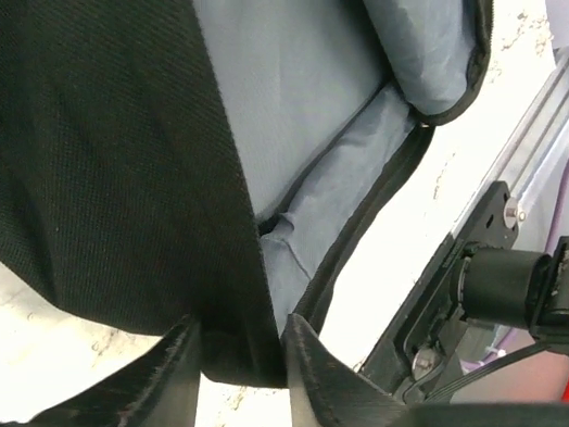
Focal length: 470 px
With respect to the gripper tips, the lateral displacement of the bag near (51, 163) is 5.1 centimeters left.
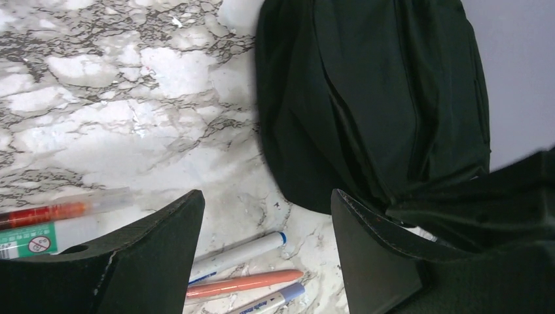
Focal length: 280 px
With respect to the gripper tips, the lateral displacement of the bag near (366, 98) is 10.9 centimeters right.
